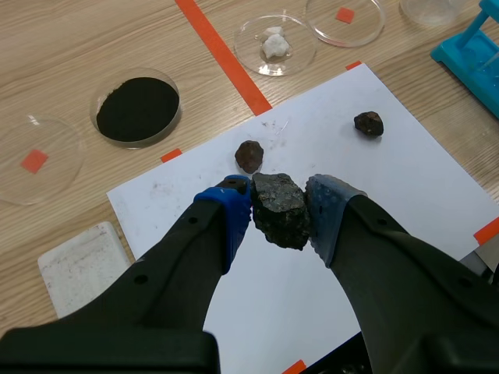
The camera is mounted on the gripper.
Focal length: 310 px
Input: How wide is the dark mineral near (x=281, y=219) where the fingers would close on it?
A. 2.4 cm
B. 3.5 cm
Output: A. 2.4 cm
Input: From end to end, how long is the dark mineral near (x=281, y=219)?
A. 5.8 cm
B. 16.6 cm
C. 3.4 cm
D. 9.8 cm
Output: C. 3.4 cm
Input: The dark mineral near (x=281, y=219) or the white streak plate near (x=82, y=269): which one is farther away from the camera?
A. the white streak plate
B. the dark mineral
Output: A. the white streak plate
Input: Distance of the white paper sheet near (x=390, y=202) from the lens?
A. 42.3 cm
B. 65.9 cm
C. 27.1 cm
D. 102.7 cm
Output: C. 27.1 cm
